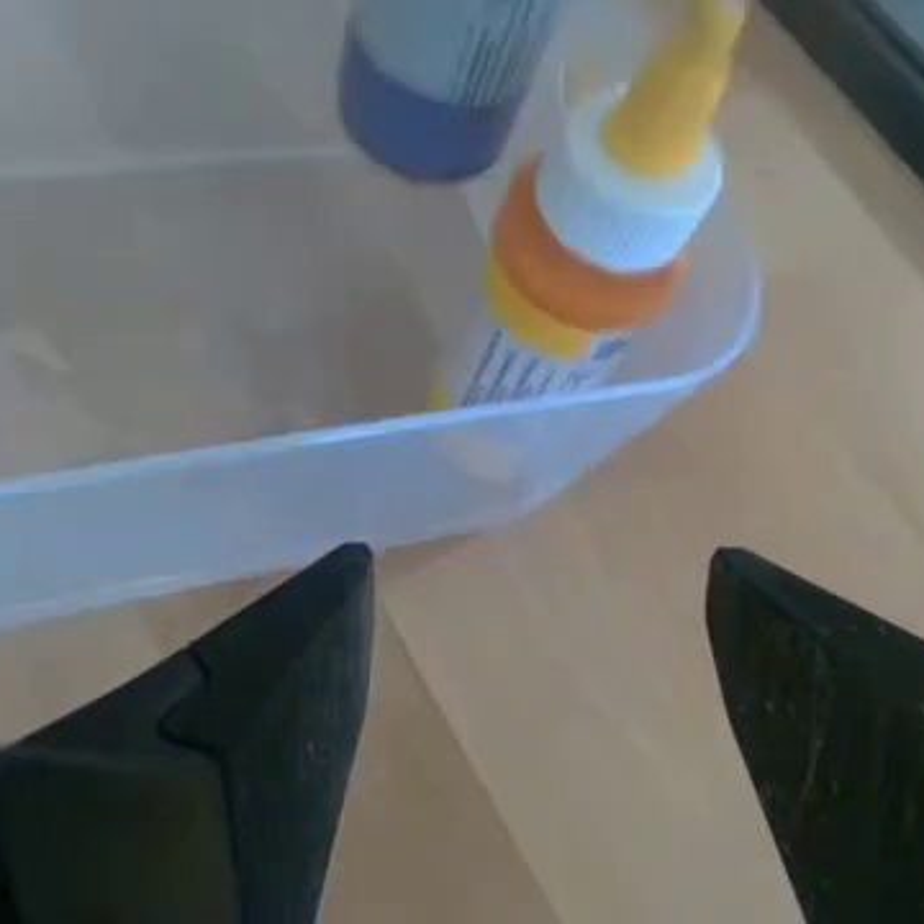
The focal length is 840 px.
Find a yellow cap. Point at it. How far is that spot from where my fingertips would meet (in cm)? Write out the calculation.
Where the fingertips would meet: pixel (547, 604), depth: about 10.9 cm
Yellow cap: pixel (658, 124), depth: about 12.1 cm
Ahead = object depth - fingertip depth = 12.1 - 10.9 = 1.2 cm
Right of the fingertips: about 1.7 cm
Down from the fingertips: about -6.8 cm
Total distance = sqrt(ahead^2 + right^2 + down^2) = sqrt(1.2^2 + 1.7^2 + (-6.8)^2) = 7.1 cm
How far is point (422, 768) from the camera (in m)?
0.178
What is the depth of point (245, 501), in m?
0.139
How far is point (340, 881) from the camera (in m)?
0.166
